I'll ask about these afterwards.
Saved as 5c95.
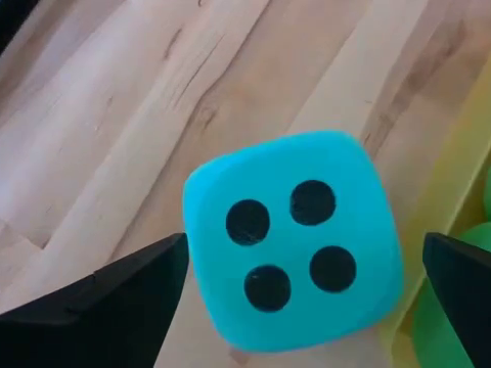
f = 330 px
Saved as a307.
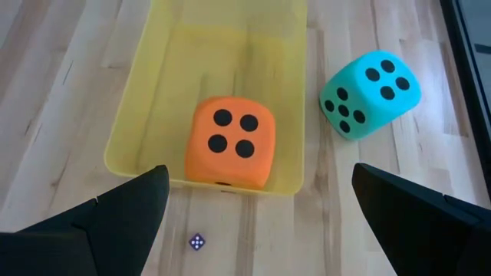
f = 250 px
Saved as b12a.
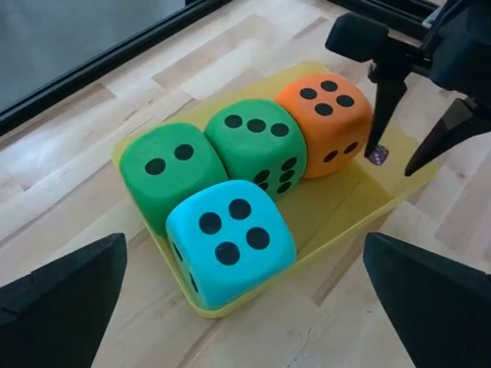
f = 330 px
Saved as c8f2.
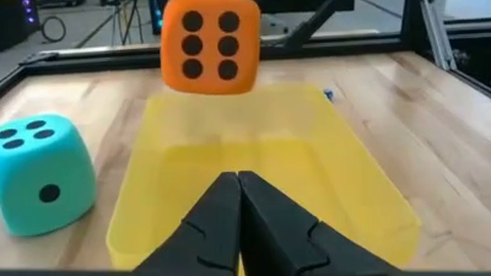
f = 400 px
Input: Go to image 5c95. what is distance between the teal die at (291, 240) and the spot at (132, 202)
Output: Roughly 12.7 cm.
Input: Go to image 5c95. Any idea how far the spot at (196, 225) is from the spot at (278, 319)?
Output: Approximately 4.6 cm.
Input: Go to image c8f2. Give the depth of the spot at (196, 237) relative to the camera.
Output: Approximately 6.9 cm.
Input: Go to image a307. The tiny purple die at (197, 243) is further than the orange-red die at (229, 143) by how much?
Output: The tiny purple die at (197, 243) is farther by 4.0 cm.
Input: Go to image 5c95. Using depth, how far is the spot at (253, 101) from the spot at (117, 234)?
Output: My estimate is 11.8 cm.
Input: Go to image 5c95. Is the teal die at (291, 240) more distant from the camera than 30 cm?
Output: No
